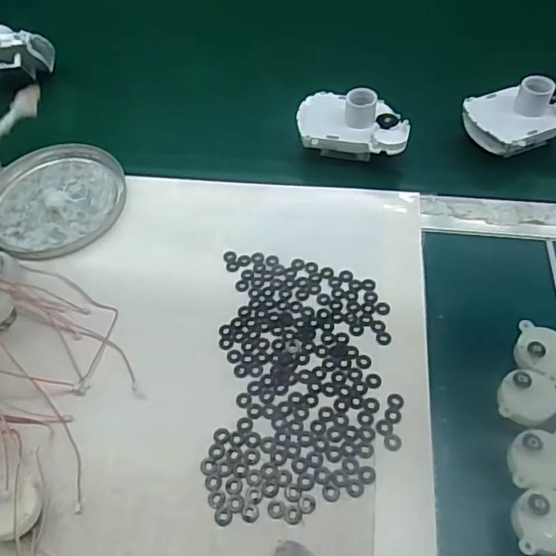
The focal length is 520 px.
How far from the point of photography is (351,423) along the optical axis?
0.35 meters

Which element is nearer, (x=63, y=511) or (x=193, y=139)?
(x=63, y=511)

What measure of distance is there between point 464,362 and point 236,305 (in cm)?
16.8

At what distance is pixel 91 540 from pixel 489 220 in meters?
0.37

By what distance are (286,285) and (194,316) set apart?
75 millimetres

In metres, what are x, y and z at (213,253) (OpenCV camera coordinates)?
(-0.054, -0.021, 0.431)

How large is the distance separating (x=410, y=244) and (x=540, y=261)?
99 millimetres

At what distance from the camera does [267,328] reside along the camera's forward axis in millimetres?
389

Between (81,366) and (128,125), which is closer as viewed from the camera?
(81,366)

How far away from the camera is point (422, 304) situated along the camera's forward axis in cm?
39.4

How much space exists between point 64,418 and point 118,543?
0.09 metres

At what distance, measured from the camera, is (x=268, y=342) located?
0.38m

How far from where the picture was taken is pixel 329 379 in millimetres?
364

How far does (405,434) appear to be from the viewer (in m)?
0.34

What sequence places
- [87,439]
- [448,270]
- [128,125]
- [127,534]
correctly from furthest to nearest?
[128,125] > [448,270] > [87,439] > [127,534]

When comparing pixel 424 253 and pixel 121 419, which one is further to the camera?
pixel 424 253

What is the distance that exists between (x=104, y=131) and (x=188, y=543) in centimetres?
51.5

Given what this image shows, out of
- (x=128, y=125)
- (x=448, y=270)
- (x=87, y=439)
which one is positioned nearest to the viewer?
(x=87, y=439)

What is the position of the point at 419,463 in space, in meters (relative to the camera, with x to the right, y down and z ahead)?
(0.087, 0.115, 0.330)

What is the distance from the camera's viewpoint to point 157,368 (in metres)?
0.37

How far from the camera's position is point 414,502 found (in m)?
0.32

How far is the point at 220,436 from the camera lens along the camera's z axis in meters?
0.34

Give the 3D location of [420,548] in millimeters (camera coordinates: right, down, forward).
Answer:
(80, 153, 303)
